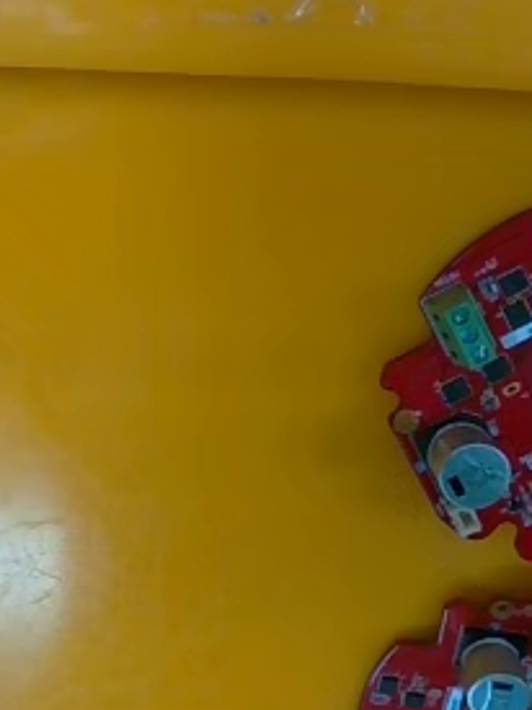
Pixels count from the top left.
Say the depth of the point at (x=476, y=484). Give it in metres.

0.235 metres

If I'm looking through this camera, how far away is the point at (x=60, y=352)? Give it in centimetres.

23.6 centimetres

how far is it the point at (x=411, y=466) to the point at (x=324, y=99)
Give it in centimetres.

9.1 centimetres

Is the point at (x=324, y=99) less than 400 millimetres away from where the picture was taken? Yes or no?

yes

